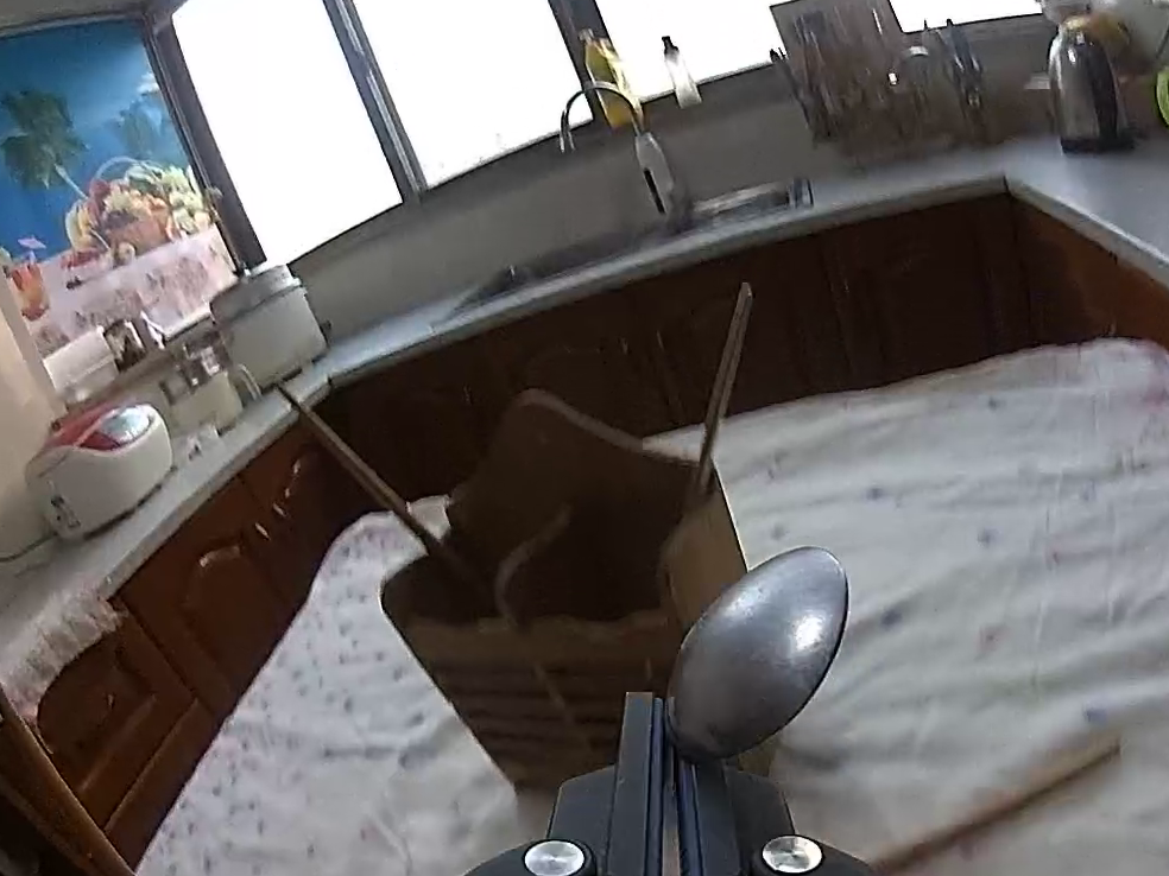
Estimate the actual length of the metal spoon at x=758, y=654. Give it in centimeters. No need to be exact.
around 4cm

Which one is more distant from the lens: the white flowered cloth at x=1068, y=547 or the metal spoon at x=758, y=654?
the white flowered cloth

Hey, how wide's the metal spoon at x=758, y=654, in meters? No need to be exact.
around 0.02m

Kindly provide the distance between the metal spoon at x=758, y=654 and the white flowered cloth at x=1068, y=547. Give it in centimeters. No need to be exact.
around 35cm

